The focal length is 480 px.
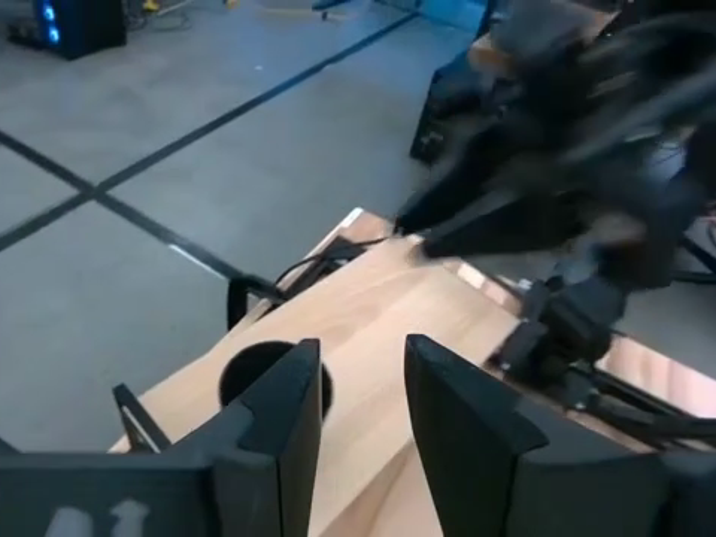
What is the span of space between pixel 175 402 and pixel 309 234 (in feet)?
5.638

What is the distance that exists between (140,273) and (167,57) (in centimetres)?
197.8

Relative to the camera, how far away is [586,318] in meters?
0.592

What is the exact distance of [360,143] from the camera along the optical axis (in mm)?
2749

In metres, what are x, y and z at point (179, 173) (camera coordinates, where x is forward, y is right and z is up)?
(2.267, -0.864, 0.458)

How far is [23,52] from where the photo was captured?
9.215 ft

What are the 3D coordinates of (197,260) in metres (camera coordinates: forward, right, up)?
(1.897, -0.649, 0.033)

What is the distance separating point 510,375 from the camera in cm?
71.3

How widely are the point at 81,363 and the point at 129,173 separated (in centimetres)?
105.6

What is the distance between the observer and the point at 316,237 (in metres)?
2.125

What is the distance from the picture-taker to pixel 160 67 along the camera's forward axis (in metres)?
2.968

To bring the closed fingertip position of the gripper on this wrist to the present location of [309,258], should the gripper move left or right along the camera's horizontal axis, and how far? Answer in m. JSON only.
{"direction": "left", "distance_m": 0.080}

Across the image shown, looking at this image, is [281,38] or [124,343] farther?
[281,38]

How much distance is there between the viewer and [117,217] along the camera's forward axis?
1980mm

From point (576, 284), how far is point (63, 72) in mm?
3162

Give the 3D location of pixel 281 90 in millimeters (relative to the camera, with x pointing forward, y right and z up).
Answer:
(3033, -493, 1129)

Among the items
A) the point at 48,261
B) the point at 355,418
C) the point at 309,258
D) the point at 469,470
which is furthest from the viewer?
the point at 48,261

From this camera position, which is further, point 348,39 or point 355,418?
point 348,39

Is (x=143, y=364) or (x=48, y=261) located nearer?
(x=143, y=364)

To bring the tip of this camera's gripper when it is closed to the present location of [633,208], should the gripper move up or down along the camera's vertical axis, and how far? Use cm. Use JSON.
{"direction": "up", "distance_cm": 4.6}

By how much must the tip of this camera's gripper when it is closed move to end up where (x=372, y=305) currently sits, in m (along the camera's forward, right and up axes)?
(0.457, 0.014, -0.023)

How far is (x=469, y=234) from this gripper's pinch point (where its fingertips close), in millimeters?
175

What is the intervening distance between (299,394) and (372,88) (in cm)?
343.9

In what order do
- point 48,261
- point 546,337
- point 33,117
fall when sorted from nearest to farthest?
1. point 546,337
2. point 48,261
3. point 33,117

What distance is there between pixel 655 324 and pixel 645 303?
121 millimetres

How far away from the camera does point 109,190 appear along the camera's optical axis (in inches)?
82.12

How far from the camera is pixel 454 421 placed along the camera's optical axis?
0.078m
